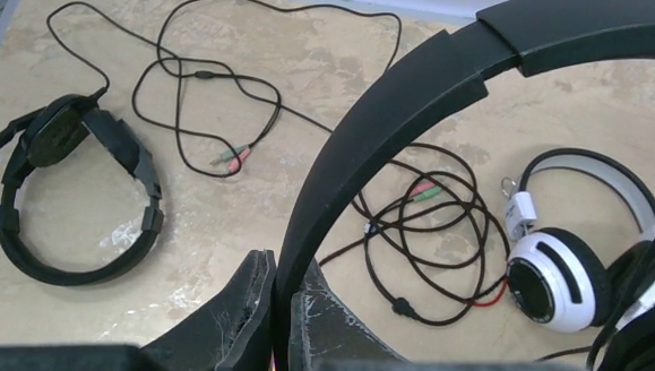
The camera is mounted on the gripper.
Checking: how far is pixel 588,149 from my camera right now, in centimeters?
Roughly 59.7 centimeters.
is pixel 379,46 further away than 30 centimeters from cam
Yes
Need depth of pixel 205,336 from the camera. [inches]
Close to 3.1 inches.
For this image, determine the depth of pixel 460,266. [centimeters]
Roughly 52.8 centimeters.
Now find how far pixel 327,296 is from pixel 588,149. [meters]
Roughly 0.592 meters in a straight line.
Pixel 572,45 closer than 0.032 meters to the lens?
No
